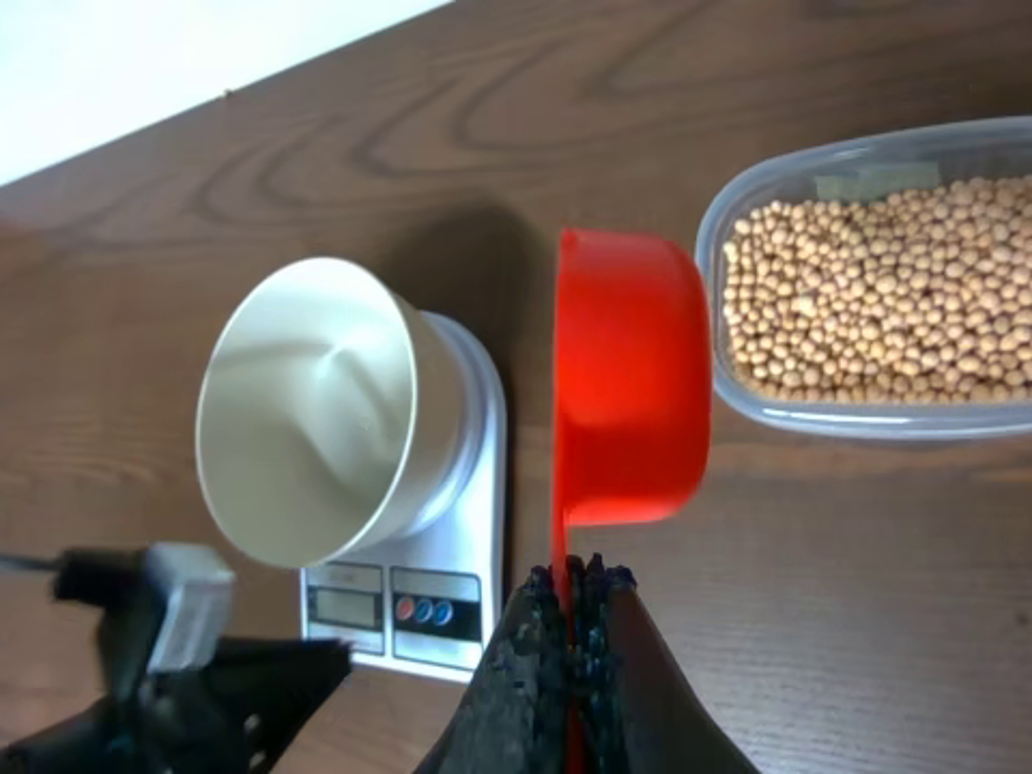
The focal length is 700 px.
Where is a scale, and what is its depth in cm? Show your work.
Position in the image: (403, 598)
Edge pixels: (368, 663), (500, 385)
Apparent span = √((500 − 368)² + (663 − 385)²) = 308 px
Actual span ≈ 19.3 cm
Depth = focal length × actual span / apparent span = 700 × 19.3 / 308 = 43.9 cm
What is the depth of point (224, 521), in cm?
38.8
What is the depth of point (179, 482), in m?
0.574
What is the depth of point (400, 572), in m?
0.423
